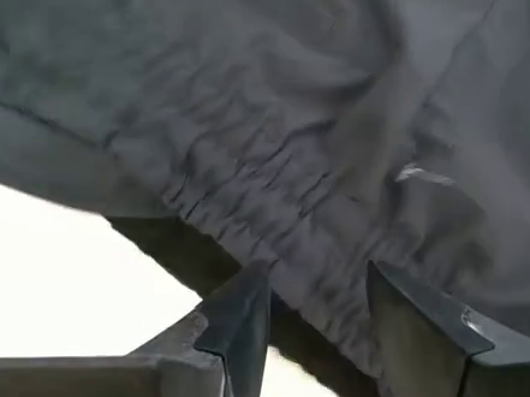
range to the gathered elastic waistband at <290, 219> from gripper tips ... 5 cm
